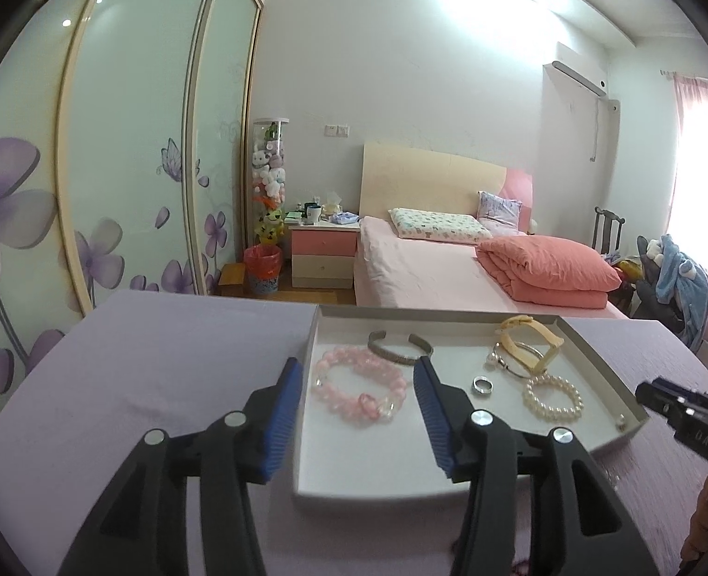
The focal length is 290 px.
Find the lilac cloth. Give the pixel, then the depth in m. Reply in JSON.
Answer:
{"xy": [165, 364], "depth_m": 0.237}

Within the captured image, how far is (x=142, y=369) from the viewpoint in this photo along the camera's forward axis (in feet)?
0.729

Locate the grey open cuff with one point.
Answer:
(400,351)

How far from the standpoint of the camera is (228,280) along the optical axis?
1.565 meters

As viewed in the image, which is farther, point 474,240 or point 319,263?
point 319,263

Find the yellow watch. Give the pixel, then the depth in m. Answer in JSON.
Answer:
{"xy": [532, 343], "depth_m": 0.312}

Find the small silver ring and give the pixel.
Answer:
(482, 387)

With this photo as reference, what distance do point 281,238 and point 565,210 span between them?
2.660m

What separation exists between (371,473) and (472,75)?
2568 mm

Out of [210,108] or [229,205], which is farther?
[229,205]

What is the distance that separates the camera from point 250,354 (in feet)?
0.885

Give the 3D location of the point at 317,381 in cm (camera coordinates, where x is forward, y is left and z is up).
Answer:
(23.3, 3.1, -7.9)

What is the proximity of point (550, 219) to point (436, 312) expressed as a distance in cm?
271.5

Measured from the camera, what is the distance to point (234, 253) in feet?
6.321

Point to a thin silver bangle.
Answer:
(518, 364)

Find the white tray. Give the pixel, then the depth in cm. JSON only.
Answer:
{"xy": [323, 485], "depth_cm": 15.4}

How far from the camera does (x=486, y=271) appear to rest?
1.398 metres

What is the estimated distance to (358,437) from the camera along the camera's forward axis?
0.635ft

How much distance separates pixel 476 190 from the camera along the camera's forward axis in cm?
203.4

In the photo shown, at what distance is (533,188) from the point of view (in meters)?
2.100

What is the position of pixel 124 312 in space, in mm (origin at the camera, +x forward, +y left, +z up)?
(304, 322, -32)

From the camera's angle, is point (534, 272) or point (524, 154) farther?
point (524, 154)

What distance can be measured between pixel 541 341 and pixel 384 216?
73.68 inches
